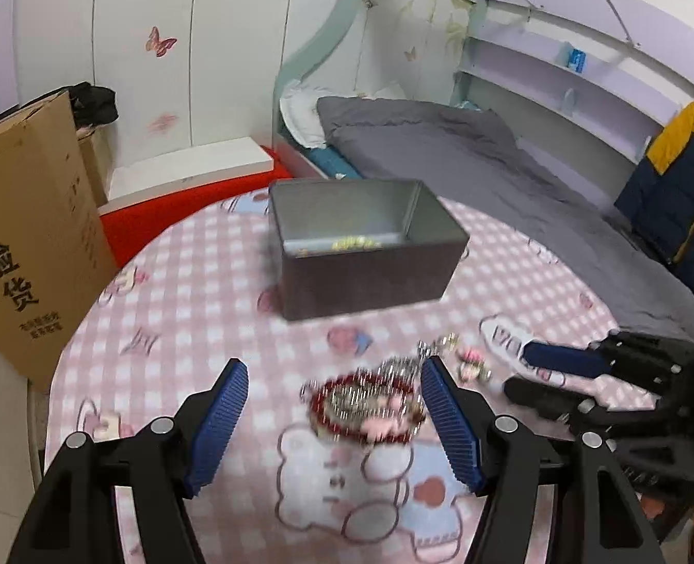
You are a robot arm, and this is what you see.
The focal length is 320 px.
Say the depth of the spot at <118, 118>. I need it in cm. -> Its depth is about 89.4 centimetres.
Depth to the spot at <260, 88>, please. I need it in cm. -> That's 115.7 centimetres.
Is it the spot at <360, 45> or the spot at <472, 387> that's farther from the camera? -> I think the spot at <360, 45>.
Relative to the camera, is the spot at <351, 125> farther off than the spot at <294, 390>? Reply YES or NO. -> YES
What's the range from the camera to the spot at <349, 127> in cm? -> About 109.4 centimetres from the camera.
